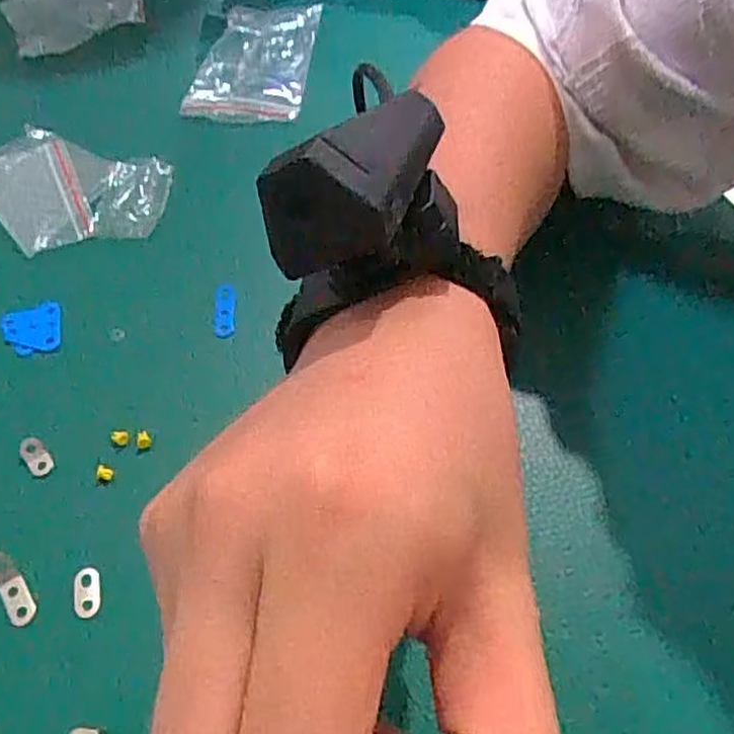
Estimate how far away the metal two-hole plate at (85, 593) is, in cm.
29.8
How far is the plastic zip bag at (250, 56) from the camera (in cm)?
50.6
